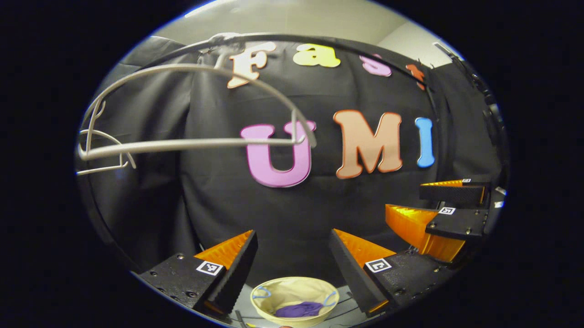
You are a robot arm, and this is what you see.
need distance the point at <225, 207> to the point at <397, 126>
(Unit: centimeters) 85.5
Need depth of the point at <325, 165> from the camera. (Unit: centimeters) 52.2
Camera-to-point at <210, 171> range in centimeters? 56.7
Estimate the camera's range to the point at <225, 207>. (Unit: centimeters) 57.9
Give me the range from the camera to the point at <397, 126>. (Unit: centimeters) 48.4
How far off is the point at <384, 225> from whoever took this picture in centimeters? 52.5
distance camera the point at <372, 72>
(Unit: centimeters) 49.8
